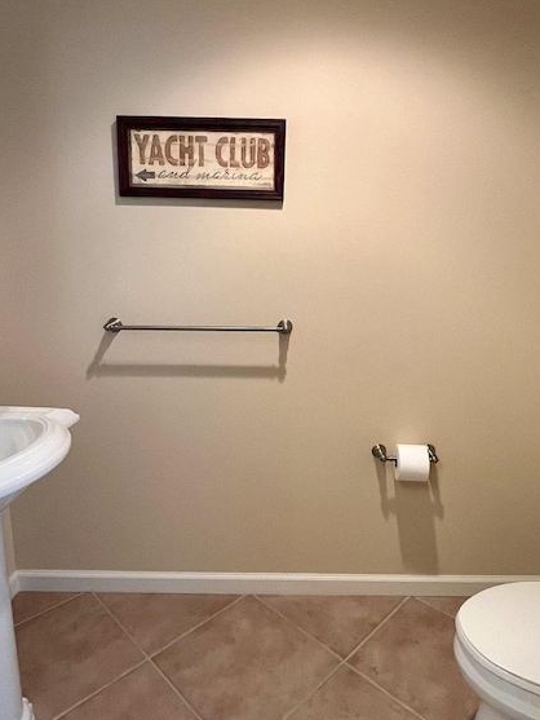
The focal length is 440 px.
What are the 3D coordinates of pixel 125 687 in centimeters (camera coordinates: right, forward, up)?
(-44, 135, -99)

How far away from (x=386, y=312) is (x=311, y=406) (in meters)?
0.42

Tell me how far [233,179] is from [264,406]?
2.55 feet

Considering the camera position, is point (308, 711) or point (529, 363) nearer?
point (308, 711)

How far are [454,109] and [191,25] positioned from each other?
856mm

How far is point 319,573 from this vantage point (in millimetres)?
1740

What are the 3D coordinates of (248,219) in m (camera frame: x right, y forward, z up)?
(-0.07, 1.46, 0.47)

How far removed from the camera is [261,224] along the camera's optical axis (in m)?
1.47

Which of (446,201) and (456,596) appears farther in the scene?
(456,596)

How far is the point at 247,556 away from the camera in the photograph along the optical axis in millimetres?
1722

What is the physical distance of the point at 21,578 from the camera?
1.72 m

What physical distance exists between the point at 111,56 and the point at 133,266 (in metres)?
0.64

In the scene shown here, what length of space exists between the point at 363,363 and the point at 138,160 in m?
1.01

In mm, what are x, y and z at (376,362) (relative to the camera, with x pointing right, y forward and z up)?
(375, 1574, -7)

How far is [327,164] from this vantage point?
4.70 feet

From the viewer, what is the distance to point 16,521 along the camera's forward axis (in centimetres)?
168

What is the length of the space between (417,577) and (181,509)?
0.95m

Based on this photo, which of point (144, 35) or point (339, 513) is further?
point (339, 513)

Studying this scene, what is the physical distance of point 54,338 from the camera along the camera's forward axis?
1.55m

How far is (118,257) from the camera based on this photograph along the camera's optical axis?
1.49 m

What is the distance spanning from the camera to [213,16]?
135 cm
